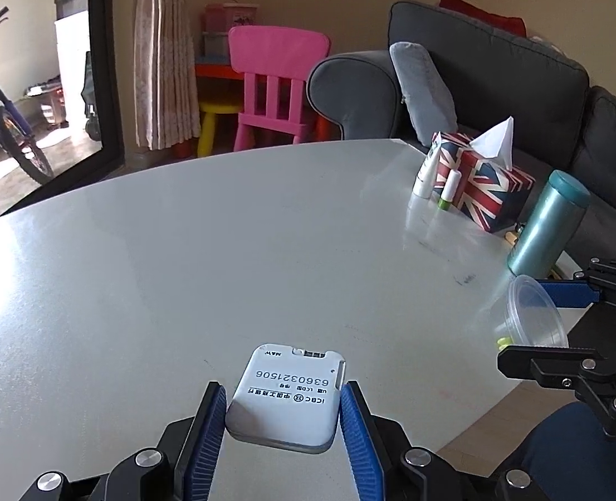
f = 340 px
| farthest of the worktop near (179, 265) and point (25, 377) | worktop near (179, 265) |
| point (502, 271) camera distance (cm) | 42.7 |
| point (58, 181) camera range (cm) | 114.3 |
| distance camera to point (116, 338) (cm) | 26.7 |
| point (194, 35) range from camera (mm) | 1323 |
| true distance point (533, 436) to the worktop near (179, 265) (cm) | 42.4 |
